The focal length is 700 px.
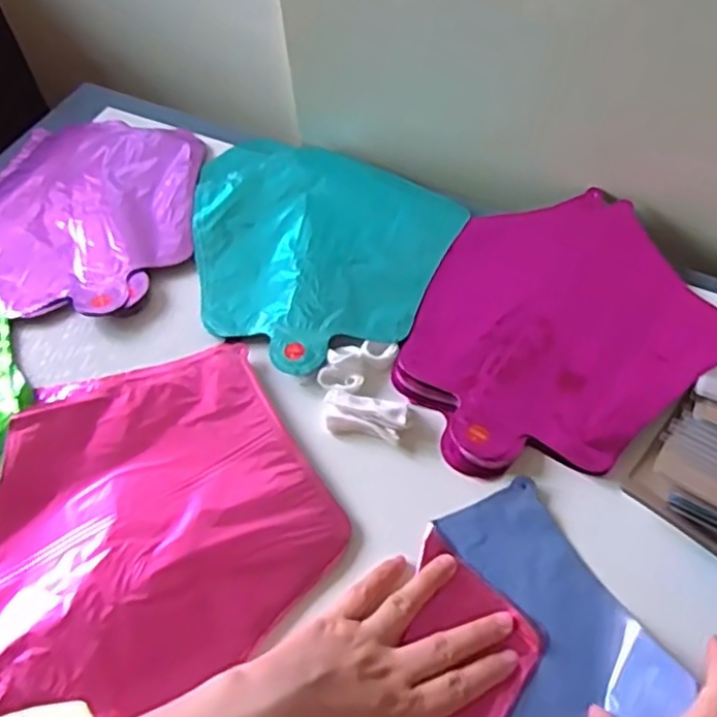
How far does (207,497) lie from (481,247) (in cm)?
29.7

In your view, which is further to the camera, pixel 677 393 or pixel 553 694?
pixel 677 393

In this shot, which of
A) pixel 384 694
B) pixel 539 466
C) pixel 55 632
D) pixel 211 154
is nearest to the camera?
pixel 384 694

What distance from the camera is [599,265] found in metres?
0.566

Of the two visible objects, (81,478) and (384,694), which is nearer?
(384,694)

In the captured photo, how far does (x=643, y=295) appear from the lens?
1.803 feet

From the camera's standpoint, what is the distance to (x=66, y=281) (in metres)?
0.582

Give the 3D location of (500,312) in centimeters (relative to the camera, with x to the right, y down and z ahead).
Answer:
(10.9, -4.0, 54.7)

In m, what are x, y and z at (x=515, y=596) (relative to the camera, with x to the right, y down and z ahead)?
(0.094, 0.140, 0.444)

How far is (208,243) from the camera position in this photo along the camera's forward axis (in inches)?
23.64

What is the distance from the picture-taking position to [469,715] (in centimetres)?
40.7

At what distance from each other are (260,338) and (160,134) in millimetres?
300

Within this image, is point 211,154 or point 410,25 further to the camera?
point 211,154

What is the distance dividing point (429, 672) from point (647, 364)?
260 mm

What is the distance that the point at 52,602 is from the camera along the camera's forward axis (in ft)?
1.448

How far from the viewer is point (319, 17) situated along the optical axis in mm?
587

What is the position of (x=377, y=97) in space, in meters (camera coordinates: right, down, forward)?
(0.017, -0.249, 0.638)

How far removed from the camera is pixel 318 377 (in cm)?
51.9

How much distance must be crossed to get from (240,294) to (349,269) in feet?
0.304

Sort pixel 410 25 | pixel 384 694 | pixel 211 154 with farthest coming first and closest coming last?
pixel 211 154, pixel 410 25, pixel 384 694

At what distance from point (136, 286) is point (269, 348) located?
0.439 ft

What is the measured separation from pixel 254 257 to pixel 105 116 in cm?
28.1

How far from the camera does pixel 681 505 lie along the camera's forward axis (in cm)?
46.8
